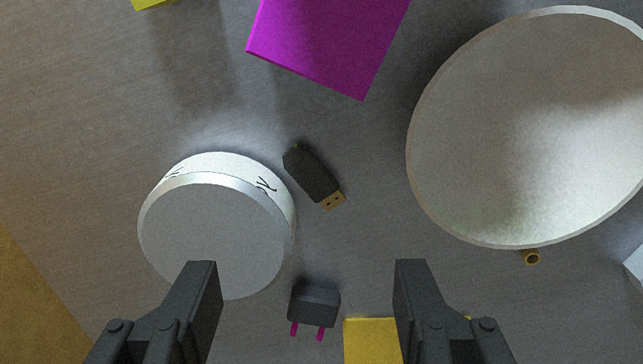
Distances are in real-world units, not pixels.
### What's the straight distance from the point at <463, 64> over to the point at <390, 113>?
~4.5 centimeters.

### What's the straight distance from the can at pixel <220, 222> over to the block at pixel <327, 39>?
~11.0 centimeters.

### What's the straight distance from the plug at pixel <313, 176> over to the nut at pixel <531, 260>?
~15.0 centimeters.

### What's the straight distance from the bowl at pixel <531, 129> over to the point at <27, 344>?
~55.2 centimeters.

### What's the straight distance from the point at <255, 27> over to the point at <578, 210>?
~19.0 centimeters.

